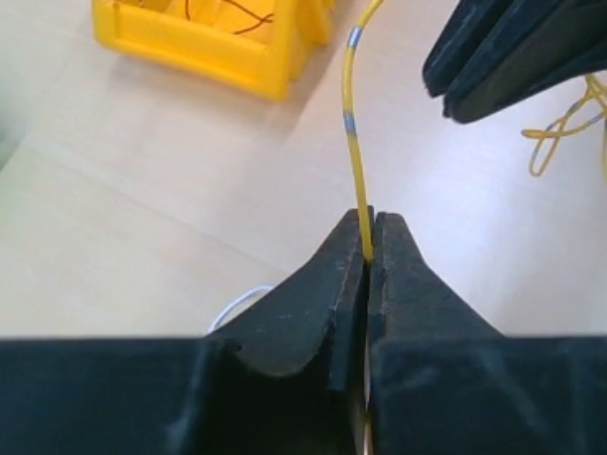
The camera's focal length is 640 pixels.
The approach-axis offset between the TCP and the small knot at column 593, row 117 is sixteen centimetres.
